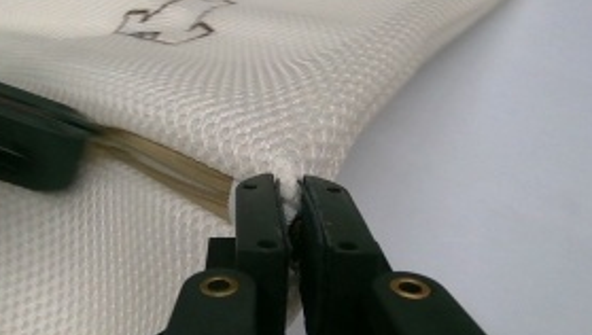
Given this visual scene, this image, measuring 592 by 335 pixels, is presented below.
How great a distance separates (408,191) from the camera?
0.628ft

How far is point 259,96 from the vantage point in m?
0.137

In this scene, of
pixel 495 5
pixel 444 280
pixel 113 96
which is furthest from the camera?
pixel 495 5

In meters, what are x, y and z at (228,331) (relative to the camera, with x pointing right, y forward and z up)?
(-0.009, 0.059, -0.022)

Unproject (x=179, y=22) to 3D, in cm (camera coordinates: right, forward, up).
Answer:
(-5.9, 23.2, 7.3)

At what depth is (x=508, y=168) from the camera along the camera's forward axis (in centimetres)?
20.2

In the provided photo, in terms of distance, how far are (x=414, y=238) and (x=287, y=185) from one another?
9.1cm

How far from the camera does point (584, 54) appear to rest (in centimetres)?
25.4

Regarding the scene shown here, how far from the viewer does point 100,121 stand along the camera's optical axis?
0.138 meters

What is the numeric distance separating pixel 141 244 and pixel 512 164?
0.517ft

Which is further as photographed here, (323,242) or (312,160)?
(312,160)

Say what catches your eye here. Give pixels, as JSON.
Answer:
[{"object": "mesh", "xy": [223, 79]}]

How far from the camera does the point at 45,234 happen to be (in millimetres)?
136

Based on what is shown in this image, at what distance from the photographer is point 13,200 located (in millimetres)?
143

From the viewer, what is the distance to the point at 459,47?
253mm

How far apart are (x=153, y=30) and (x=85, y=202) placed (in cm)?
12.2

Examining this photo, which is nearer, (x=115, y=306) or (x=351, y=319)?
(x=351, y=319)

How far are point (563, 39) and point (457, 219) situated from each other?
13.9cm
